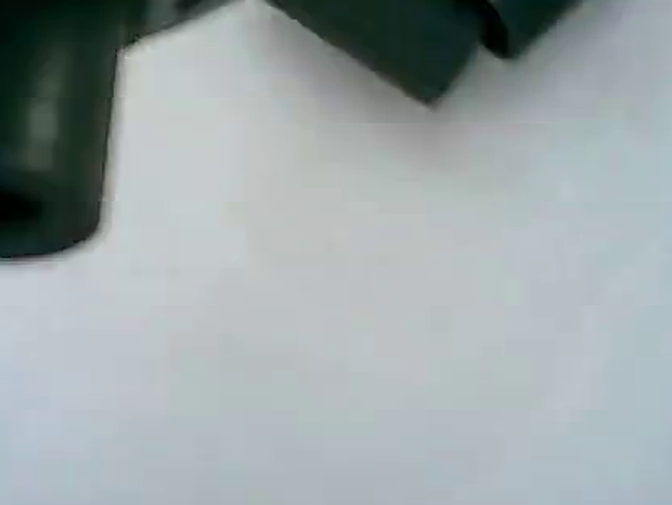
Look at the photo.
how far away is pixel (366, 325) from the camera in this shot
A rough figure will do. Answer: about 11 inches
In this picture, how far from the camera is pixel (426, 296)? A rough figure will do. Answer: about 11 inches
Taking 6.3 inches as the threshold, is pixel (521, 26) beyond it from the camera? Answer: yes
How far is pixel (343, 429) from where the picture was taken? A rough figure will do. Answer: about 11 inches
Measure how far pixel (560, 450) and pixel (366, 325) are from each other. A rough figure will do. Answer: about 4 inches
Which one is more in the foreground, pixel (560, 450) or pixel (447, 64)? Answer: pixel (447, 64)
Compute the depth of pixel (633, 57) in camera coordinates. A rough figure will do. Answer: about 12 inches
